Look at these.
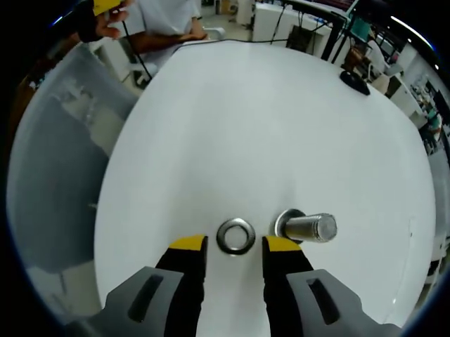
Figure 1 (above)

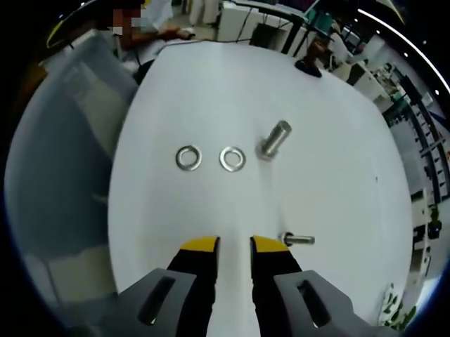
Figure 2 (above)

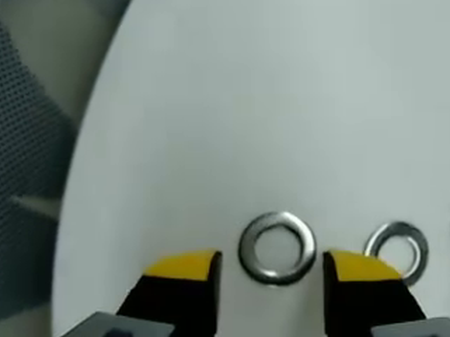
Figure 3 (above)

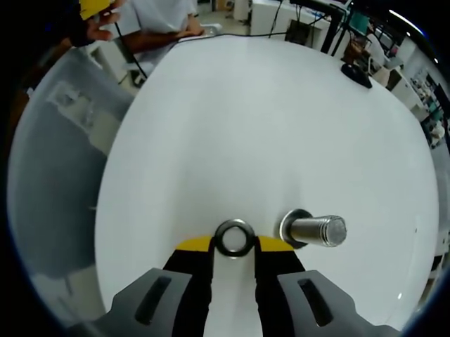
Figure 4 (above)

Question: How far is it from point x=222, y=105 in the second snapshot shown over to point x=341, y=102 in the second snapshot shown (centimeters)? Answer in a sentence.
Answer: It's about 40.2 centimeters.

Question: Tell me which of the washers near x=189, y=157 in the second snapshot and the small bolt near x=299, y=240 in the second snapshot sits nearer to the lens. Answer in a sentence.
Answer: The small bolt sits closer.

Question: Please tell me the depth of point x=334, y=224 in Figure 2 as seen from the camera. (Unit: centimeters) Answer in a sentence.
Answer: Point x=334, y=224 in Figure 2 sits about 19.2 centimeters away.

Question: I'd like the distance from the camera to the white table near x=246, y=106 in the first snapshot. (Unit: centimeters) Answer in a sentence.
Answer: The camera is 18.3 centimeters from the white table near x=246, y=106 in the first snapshot.

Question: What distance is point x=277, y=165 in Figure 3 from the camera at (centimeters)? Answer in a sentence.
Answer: It's roughly 14.3 centimeters from the lens.

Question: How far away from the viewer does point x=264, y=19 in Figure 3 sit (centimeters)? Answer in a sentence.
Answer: It's about 16.6 centimeters away.

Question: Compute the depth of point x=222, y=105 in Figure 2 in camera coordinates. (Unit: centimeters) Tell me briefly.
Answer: Roughly 23.4 centimeters.

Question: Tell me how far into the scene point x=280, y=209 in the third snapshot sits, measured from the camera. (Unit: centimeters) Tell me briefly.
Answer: 13.7 centimeters or so.

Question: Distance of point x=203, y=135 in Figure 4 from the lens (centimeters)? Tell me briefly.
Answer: 15.6 centimeters from the camera.

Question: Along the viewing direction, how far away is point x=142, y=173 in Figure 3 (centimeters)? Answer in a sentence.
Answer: I'd say 15.0 centimeters.

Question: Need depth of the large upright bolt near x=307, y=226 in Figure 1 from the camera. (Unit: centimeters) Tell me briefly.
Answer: 8.0 centimeters.

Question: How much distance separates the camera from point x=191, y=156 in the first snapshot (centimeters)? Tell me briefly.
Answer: 15.6 centimeters from the camera.

